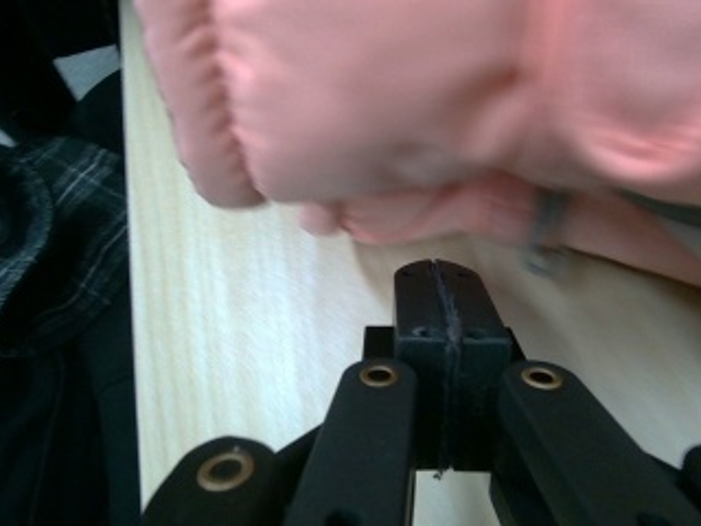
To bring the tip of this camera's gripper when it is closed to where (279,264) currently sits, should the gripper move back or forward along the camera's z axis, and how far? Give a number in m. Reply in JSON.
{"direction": "forward", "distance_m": 0.035}

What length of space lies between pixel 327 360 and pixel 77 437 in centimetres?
16.5

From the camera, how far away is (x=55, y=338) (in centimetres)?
24.3

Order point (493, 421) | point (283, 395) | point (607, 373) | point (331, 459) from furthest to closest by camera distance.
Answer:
point (283, 395), point (607, 373), point (493, 421), point (331, 459)

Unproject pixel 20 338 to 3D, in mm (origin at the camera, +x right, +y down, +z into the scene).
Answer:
(-158, 36, 239)

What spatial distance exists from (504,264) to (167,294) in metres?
0.104

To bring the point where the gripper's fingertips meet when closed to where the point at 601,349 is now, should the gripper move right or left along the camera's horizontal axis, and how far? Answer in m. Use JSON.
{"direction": "right", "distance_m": 0.041}

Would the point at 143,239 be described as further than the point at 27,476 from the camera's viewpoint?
No

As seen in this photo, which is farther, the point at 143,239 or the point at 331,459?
the point at 143,239

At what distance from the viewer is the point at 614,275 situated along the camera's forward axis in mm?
113

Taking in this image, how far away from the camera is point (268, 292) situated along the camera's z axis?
0.470 feet

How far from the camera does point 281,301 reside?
141 millimetres

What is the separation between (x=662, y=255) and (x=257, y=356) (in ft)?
0.354

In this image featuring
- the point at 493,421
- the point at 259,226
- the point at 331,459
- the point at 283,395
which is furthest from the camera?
the point at 259,226

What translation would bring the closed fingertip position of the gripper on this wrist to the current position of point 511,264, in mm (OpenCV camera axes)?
(25, -6, 11)

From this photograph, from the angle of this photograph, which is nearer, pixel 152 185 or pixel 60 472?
pixel 152 185

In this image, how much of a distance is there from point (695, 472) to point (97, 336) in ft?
0.825

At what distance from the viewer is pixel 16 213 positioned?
252mm

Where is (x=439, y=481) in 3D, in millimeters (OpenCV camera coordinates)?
(16, 40, 86)

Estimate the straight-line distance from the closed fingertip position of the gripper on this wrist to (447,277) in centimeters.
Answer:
1.8

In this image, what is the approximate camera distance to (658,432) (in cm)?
9.6

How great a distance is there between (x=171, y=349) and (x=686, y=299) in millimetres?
139

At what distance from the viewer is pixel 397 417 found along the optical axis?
0.060 metres

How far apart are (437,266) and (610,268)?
0.155 ft

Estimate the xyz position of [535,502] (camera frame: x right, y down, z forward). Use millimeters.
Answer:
(24, 31, 60)

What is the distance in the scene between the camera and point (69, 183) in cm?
27.0

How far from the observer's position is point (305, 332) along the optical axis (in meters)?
0.134
